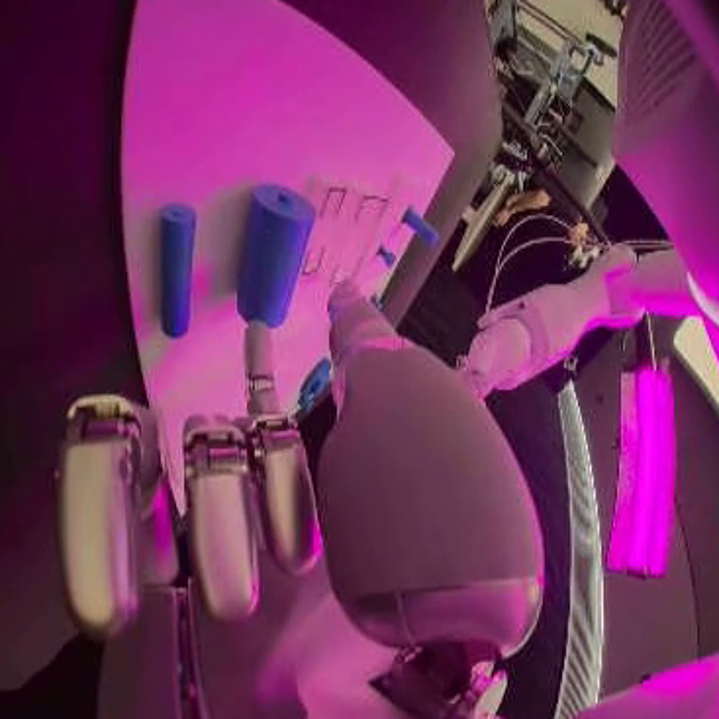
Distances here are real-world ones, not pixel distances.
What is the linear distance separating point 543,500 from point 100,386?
2.23 meters

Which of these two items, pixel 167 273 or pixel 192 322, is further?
pixel 192 322

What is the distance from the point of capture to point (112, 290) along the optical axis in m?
0.08

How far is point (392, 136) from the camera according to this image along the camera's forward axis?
0.18 metres

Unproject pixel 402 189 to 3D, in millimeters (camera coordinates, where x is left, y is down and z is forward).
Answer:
(-47, -141, 255)

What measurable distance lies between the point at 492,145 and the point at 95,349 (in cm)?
72.6

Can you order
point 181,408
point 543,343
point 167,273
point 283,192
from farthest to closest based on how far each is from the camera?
1. point 543,343
2. point 181,408
3. point 283,192
4. point 167,273

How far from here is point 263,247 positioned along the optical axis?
11.5 cm

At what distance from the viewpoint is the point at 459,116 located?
0.27 metres

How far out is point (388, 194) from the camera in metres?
0.24

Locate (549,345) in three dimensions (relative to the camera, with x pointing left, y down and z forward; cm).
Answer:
(-32.5, -2.4, 39.3)

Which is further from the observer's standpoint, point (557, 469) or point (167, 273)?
point (557, 469)

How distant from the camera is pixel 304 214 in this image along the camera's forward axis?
0.12 metres

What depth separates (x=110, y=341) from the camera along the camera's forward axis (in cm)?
9.0

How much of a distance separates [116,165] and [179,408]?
137 mm

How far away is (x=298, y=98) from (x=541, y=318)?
449 millimetres

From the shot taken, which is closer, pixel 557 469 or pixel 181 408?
pixel 181 408

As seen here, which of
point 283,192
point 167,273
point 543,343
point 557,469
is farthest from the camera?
point 557,469

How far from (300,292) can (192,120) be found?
0.477 ft

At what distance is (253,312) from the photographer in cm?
13.4

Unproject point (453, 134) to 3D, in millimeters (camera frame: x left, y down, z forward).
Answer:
(-124, -227, 284)

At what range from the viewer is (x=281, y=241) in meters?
0.11

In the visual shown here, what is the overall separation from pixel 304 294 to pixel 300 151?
0.351 ft
